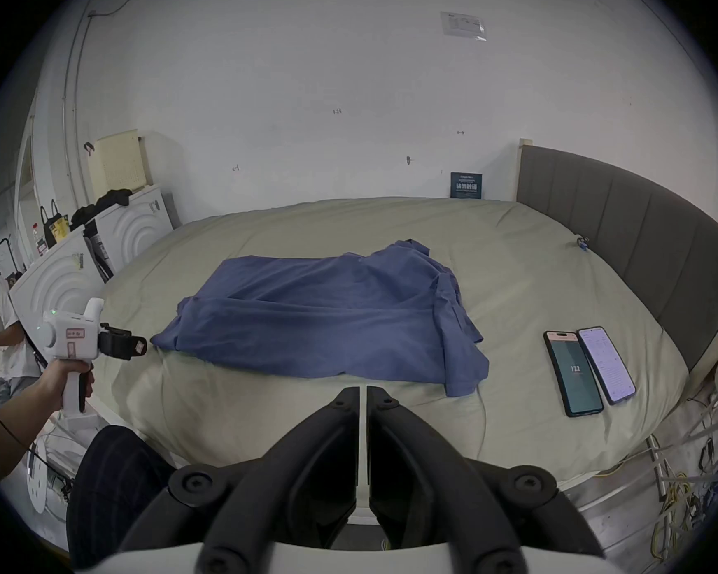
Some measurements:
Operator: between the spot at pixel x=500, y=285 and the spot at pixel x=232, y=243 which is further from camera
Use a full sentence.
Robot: Between the spot at pixel x=232, y=243 and the spot at pixel x=500, y=285, the one that lies farther from the camera is the spot at pixel x=232, y=243.
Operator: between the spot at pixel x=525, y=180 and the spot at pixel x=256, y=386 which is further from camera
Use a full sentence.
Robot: Between the spot at pixel x=256, y=386 and the spot at pixel x=525, y=180, the one that lies farther from the camera is the spot at pixel x=525, y=180.
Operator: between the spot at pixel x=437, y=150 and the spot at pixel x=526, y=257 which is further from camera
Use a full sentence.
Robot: Between the spot at pixel x=526, y=257 and the spot at pixel x=437, y=150, the one that lies farther from the camera is the spot at pixel x=437, y=150.
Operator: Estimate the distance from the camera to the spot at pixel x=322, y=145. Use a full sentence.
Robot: The spot at pixel x=322, y=145 has a depth from the camera of 105.1 cm.
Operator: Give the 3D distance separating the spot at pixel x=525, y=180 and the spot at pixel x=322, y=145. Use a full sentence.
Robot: The distance separating the spot at pixel x=525, y=180 and the spot at pixel x=322, y=145 is roughly 101.7 cm.
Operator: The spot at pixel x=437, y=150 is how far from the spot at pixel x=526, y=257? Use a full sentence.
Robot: The actual distance between the spot at pixel x=526, y=257 and the spot at pixel x=437, y=150 is close to 79.3 cm.
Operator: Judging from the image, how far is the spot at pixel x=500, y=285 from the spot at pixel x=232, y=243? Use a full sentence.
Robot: Measured in 3D, the distance from the spot at pixel x=500, y=285 to the spot at pixel x=232, y=243 is 84.4 cm.
